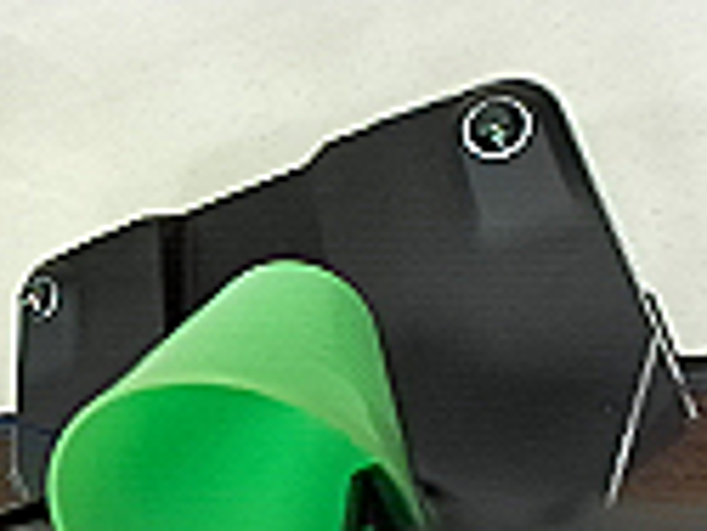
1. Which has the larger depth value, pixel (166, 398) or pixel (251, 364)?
pixel (166, 398)
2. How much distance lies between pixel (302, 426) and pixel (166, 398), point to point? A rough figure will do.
about 47 mm
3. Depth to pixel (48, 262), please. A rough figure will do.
about 607 mm
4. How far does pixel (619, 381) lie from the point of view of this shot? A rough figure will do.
about 362 mm
